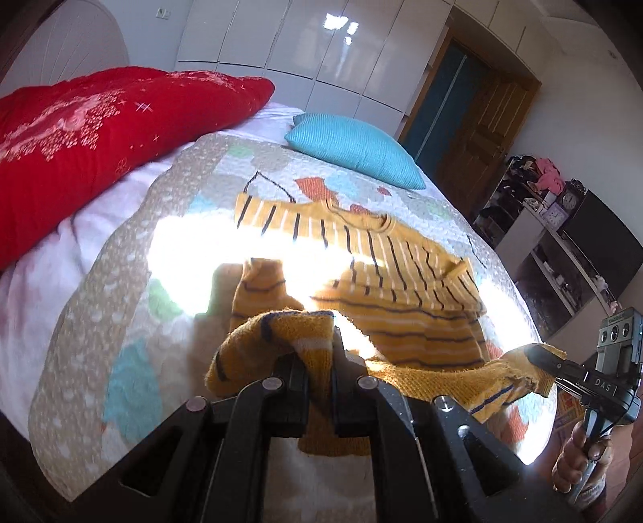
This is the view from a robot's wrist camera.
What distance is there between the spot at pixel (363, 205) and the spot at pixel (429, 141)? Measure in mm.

~3075 mm

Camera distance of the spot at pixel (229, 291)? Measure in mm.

~268 mm

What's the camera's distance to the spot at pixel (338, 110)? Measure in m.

~1.796 m

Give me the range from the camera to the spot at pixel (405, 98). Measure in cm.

~171.1 cm

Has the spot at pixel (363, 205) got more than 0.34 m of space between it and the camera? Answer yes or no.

yes

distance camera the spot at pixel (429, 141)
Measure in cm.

~278.6 cm

